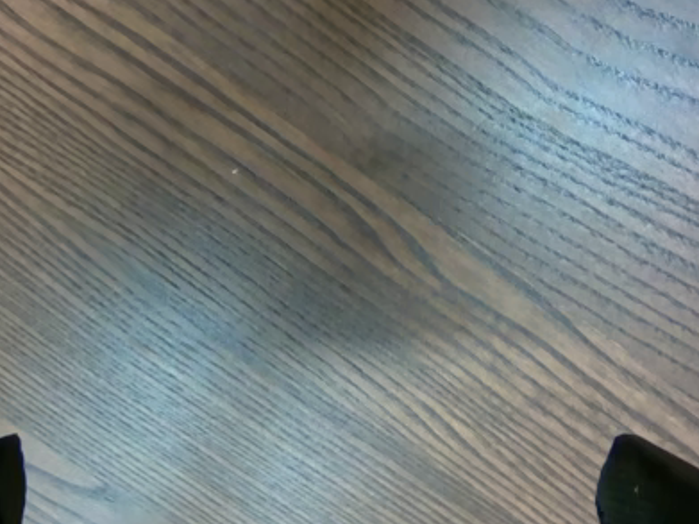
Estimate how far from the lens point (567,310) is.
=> 0.195m
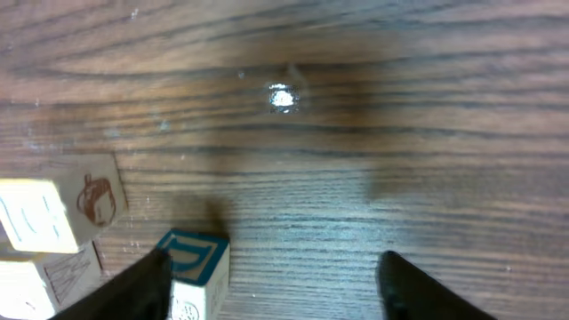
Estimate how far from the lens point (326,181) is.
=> 0.116m
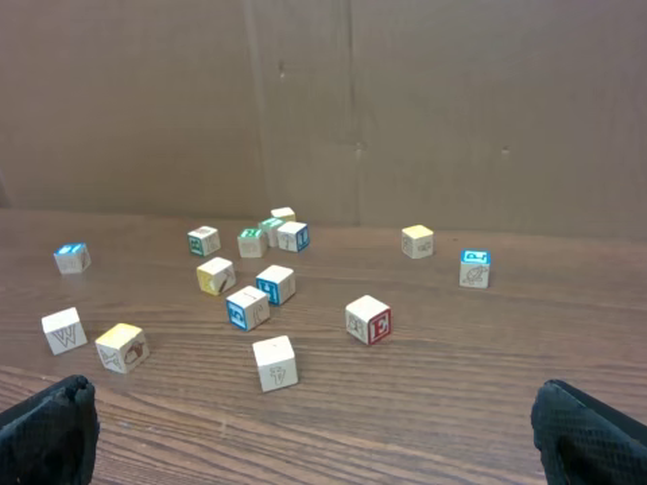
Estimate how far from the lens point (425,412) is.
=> 0.327m
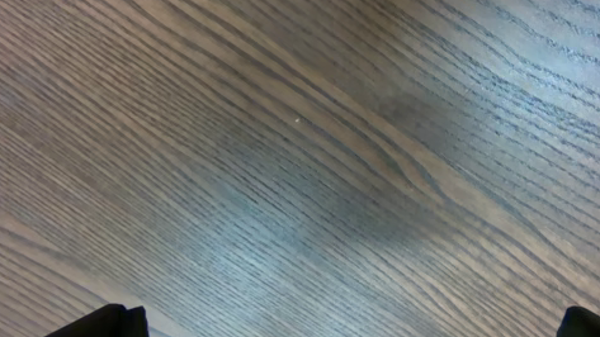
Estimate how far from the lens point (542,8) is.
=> 0.154m
